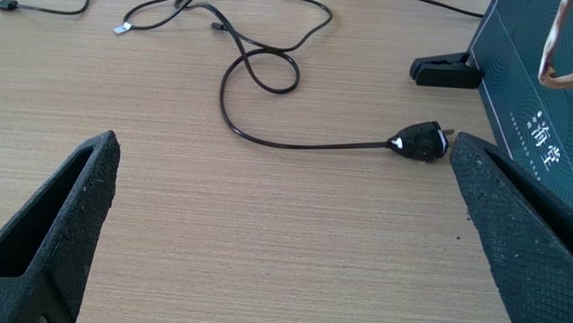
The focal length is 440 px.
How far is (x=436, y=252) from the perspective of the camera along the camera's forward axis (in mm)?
300

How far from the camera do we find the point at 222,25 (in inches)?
17.37

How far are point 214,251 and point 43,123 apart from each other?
0.19 meters

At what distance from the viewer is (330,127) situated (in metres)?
0.37

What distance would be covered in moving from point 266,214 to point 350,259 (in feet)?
0.21

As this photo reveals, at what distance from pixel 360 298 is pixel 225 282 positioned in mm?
85

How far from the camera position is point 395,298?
10.89 inches

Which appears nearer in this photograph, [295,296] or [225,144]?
[295,296]

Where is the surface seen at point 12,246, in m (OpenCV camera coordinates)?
(-0.051, 0.016, 0.076)

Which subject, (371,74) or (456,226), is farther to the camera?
(371,74)

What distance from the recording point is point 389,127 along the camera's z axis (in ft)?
1.22

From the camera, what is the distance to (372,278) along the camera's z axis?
28.4cm

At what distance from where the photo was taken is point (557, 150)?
0.29 meters

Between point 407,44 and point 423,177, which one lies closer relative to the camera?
point 423,177

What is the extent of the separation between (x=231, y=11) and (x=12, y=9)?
0.777 feet

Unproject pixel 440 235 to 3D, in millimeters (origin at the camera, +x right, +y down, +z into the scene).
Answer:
(105, 51, 309)

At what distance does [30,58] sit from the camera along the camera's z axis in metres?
0.40

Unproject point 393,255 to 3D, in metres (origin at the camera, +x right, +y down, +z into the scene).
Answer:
(0.071, 0.063, 0.296)

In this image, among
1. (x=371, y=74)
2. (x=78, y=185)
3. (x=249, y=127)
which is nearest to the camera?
(x=78, y=185)

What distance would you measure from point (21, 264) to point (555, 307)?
0.324ft

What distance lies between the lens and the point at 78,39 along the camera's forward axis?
420mm

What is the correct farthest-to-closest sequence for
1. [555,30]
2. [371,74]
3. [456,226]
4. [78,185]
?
[371,74], [456,226], [555,30], [78,185]

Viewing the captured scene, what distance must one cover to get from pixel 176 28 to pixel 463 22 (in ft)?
0.99
